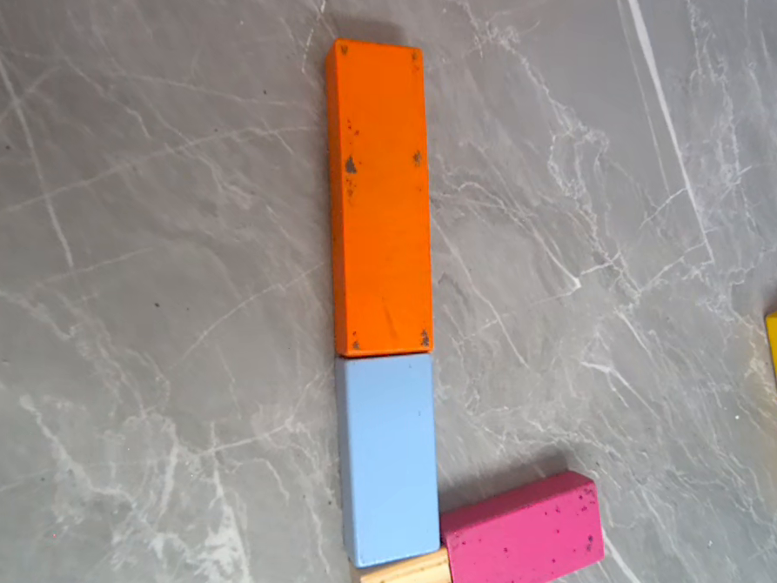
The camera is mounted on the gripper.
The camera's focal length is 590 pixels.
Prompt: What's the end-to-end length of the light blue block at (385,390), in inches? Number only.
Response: 2.3

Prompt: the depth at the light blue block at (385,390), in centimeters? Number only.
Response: 18.0

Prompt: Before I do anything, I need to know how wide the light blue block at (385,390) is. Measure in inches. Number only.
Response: 1.2

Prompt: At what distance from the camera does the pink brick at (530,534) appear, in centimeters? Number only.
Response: 20.1

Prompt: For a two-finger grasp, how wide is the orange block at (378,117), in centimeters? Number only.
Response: 3.0

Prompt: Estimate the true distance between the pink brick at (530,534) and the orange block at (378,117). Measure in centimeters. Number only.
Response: 13.8

